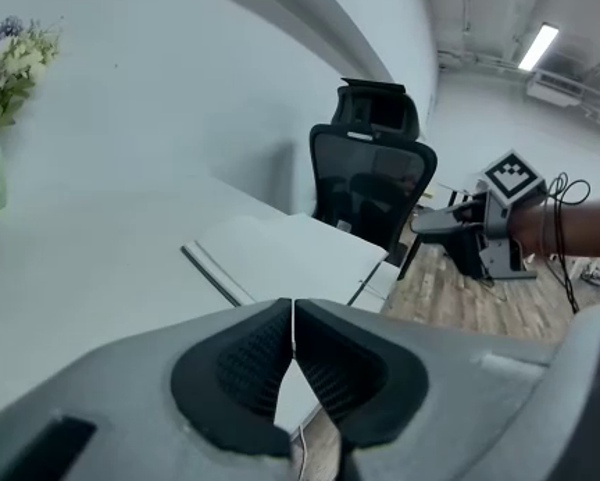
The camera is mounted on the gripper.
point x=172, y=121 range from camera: 45.1 cm.
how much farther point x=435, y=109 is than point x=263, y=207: 283.5 cm.
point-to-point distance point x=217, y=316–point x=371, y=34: 130.5 cm.
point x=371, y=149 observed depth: 67.5 cm.
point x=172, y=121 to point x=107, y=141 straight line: 17.9 cm.
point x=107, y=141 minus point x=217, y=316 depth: 25.7 cm.
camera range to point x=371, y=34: 72.0 cm.
